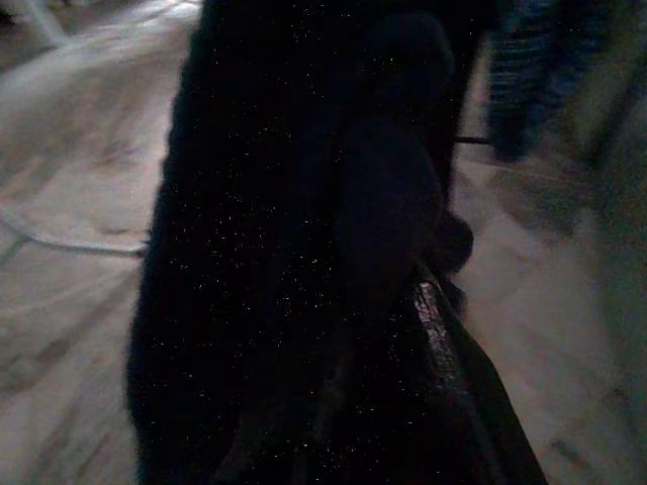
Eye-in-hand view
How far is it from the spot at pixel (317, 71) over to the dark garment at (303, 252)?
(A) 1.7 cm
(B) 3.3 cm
B
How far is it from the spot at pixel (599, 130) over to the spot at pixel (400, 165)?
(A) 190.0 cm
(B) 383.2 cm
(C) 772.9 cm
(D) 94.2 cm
D
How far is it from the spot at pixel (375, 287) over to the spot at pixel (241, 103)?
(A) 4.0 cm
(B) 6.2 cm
A
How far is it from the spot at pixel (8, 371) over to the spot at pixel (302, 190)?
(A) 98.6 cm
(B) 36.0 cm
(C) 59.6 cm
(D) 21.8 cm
A
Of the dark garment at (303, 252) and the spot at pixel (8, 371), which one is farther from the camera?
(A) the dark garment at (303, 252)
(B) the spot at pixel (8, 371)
B
